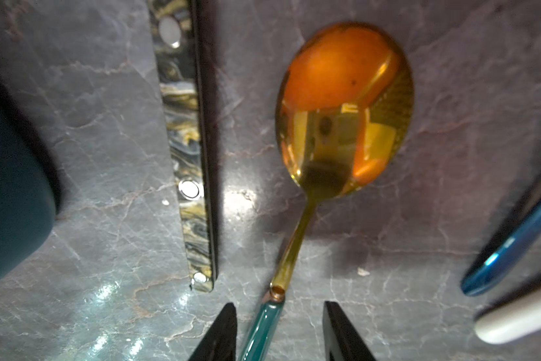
If the marbled handle at (x=191, y=152) is struck on the side facing toward the blue handle at (x=528, y=231), which way does it get knocked from the camera's view, left or right?
left
As the camera sees it, on which side, right or left, is the white handle at (x=539, y=311) free to be touched without a sideways swipe also catching the marbled handle at (x=191, y=152)?
right
